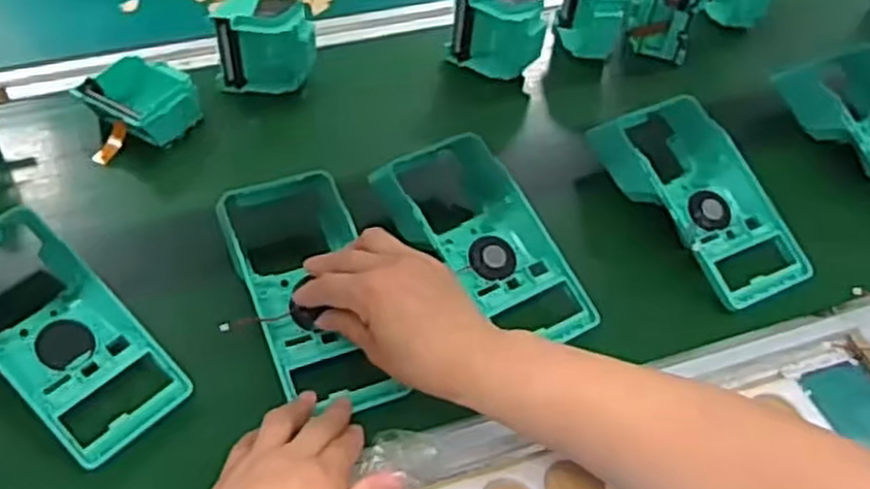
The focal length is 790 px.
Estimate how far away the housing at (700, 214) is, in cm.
60.8
